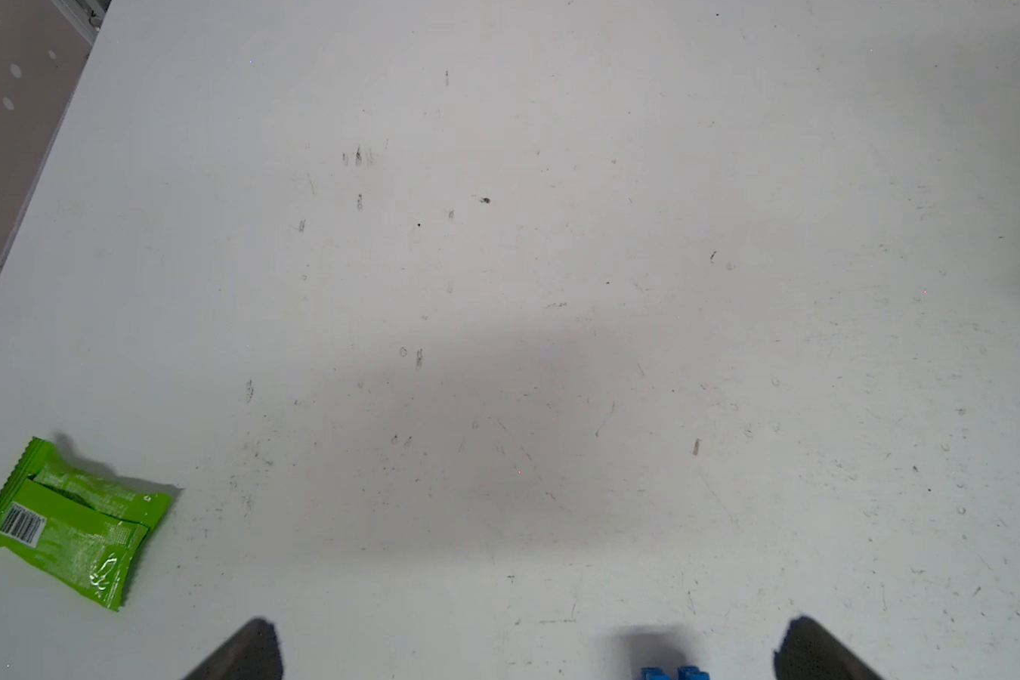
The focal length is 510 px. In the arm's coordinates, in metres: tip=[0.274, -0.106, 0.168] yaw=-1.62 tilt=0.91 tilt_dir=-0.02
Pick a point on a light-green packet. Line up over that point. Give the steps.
Light-green packet: at (73, 523)
Where the gripper would land: (537, 621)
Gap right in the picture ≈ -0.229 m
Gap up in the picture ≈ 0.042 m
Picture right, in the arm's axes = (cos(yaw), sin(yaw)) = (cos(-1.62), sin(-1.62)) = (-0.049, -0.999)
Picture up, in the arm's axes = (-sin(yaw), cos(yaw)) = (0.999, -0.049)
Move = gap right × picture right + gap up × picture up = -0.229 × (-0.049, -0.999) + 0.042 × (0.999, -0.049) = (0.053, 0.227) m
Target = tip + move = (0.274, -0.106) + (0.053, 0.227) = (0.327, 0.121) m
Length of the move = √(0.053² + 0.227²) = 0.233 m
Lined up already (within 0.02 m)? 0.233 ≥ 0.02, so no
